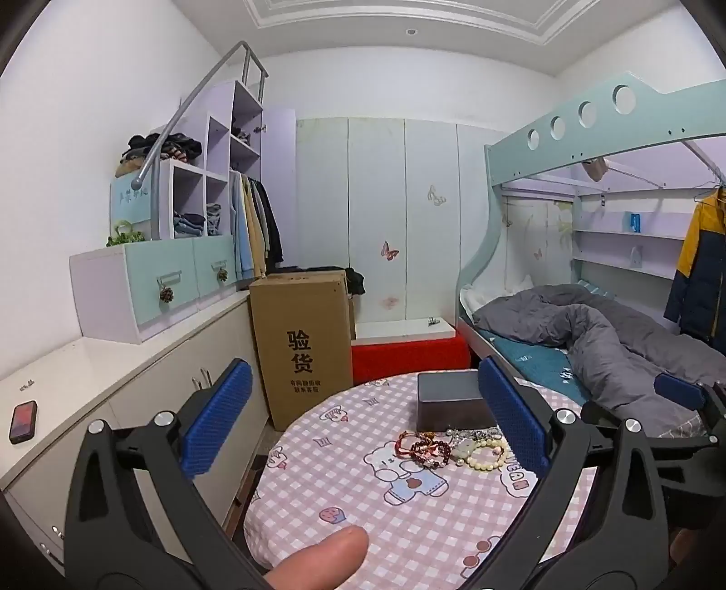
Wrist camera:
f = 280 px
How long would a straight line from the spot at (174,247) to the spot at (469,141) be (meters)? Around 1.975 m.
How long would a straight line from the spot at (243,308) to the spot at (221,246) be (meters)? Around 0.306 m.
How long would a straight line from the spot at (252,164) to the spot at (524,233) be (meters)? Around 2.066 m.
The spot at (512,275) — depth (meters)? Around 1.969 m.
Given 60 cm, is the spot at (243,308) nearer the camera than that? Nope.
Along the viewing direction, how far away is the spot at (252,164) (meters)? Around 1.683 m.
